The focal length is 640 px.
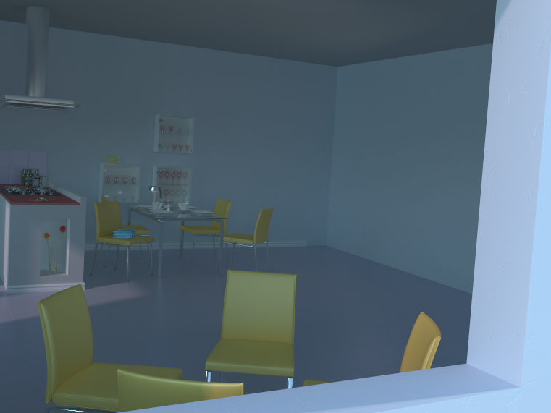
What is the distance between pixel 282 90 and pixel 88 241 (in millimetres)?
3142

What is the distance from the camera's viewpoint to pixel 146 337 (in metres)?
4.34

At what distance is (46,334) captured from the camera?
7.77ft

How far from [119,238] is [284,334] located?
3.33 metres

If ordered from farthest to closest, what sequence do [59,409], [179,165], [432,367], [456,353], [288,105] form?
[288,105] → [179,165] → [456,353] → [432,367] → [59,409]

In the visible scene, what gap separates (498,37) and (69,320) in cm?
188

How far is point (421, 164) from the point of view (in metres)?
7.13

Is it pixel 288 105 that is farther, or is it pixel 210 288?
pixel 288 105

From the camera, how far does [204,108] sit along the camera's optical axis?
800 cm

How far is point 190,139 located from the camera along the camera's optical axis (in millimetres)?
7787

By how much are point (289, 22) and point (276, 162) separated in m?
2.82

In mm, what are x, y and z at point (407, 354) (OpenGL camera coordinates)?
(521, -586, -2548)

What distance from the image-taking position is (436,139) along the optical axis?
6899 millimetres

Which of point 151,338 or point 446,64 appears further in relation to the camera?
point 446,64

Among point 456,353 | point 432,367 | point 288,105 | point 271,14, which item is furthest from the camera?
point 288,105

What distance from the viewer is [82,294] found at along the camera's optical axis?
268 centimetres

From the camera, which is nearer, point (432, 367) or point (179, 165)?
point (432, 367)

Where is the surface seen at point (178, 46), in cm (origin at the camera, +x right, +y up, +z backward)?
(-118, 194, -775)

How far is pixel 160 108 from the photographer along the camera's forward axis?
25.4 feet

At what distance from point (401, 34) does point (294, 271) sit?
2706mm

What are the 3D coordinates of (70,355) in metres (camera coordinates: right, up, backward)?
(-0.80, -0.58, -2.53)

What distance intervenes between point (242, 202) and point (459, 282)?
3.06 m

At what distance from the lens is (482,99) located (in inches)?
252
